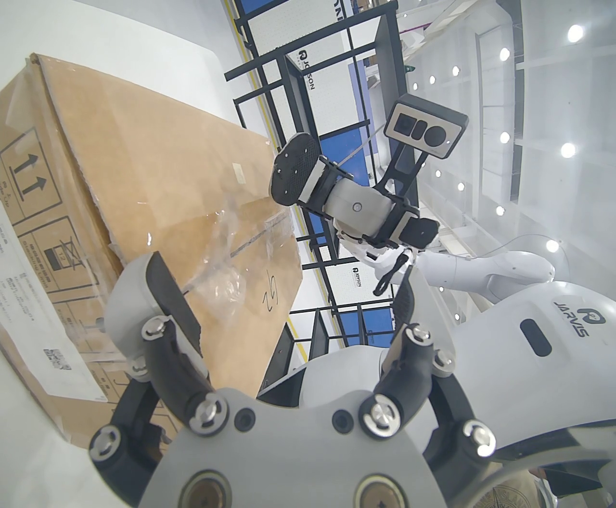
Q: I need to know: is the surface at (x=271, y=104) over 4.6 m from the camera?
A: no
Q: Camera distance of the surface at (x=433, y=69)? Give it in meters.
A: 4.28
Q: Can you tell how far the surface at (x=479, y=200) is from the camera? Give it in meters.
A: 4.43
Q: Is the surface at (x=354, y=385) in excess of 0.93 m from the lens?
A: no
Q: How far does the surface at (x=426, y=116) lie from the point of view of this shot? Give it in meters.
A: 0.20
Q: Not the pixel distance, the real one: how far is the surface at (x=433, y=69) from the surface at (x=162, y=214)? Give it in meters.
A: 6.25
